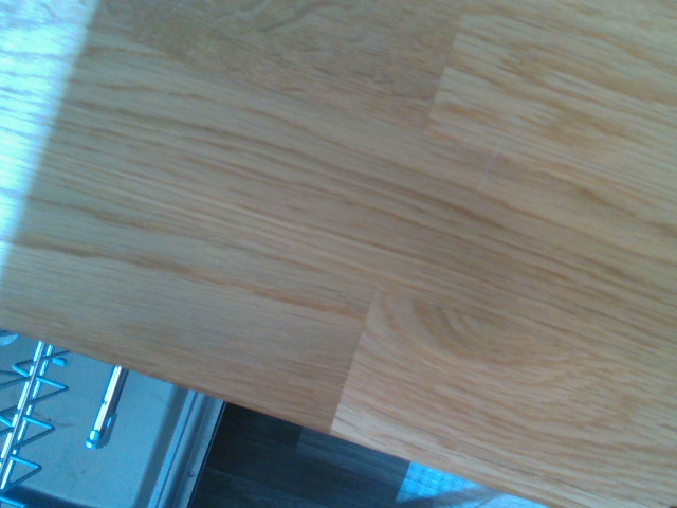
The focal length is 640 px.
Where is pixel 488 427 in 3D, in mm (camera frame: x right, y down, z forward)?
(51, 61, 221)

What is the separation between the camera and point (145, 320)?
0.218m

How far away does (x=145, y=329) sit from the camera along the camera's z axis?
0.717 ft

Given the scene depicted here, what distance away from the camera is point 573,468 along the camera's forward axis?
222 millimetres

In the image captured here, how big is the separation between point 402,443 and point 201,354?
0.247 feet

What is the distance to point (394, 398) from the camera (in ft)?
0.720

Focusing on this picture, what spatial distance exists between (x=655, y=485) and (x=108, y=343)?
0.193 metres

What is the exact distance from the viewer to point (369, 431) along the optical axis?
22.0 cm

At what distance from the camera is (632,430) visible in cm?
22.1

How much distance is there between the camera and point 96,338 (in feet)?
0.719

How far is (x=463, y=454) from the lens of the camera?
22.1 centimetres

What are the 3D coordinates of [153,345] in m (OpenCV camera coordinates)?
(-0.063, 0.033, 0.219)

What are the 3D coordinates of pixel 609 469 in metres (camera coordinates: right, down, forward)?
(0.092, 0.076, 0.222)

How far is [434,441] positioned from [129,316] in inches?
4.41

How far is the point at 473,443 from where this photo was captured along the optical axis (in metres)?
0.221

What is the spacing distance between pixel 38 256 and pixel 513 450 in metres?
0.174
